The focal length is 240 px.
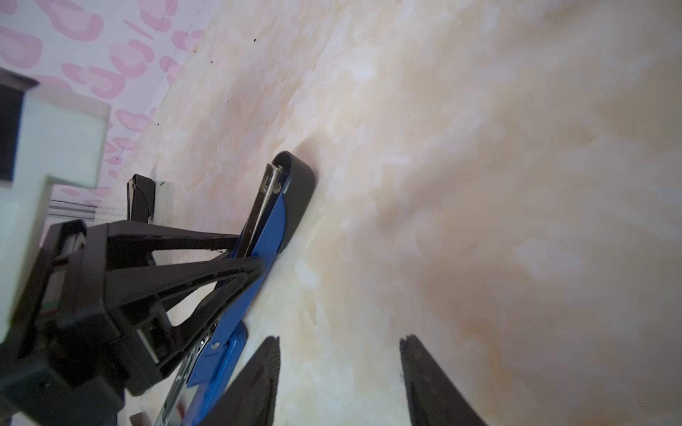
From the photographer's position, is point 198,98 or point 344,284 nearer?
point 344,284

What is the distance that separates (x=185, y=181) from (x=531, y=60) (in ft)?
1.185

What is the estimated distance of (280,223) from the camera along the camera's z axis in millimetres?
166

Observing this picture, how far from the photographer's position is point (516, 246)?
3.94 inches

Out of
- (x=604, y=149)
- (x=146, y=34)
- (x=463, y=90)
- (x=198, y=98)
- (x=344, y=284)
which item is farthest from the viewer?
(x=146, y=34)

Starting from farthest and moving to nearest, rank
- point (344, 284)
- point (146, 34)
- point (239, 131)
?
point (146, 34)
point (239, 131)
point (344, 284)

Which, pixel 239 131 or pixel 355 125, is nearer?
pixel 355 125

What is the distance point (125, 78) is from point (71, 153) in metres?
0.487

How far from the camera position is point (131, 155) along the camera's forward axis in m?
0.515

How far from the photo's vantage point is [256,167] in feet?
0.732

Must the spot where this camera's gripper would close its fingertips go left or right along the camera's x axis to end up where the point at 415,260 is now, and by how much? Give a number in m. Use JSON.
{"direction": "right", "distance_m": 0.041}

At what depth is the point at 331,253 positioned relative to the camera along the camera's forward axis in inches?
6.19

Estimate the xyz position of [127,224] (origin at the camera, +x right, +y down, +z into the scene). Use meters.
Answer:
(-0.130, 0.006, 0.146)

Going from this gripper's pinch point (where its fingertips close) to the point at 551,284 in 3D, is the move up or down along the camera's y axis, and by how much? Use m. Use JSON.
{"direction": "up", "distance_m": 0.025}

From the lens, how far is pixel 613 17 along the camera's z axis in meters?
0.092

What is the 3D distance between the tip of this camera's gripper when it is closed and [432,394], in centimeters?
4.0

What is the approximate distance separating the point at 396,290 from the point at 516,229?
0.061 metres

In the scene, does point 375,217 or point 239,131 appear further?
point 239,131

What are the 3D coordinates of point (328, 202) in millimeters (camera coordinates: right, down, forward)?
(-7, -7, 164)

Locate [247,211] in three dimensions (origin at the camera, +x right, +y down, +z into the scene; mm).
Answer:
(-85, -2, 222)

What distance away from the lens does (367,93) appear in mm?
158

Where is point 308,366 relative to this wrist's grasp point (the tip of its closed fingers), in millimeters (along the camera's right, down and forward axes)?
(-19, 43, 61)

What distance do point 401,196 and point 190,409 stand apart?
241mm

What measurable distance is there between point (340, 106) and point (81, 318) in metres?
0.170

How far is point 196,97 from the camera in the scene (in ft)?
1.108

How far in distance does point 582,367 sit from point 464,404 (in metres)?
0.058

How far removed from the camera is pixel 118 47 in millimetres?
384
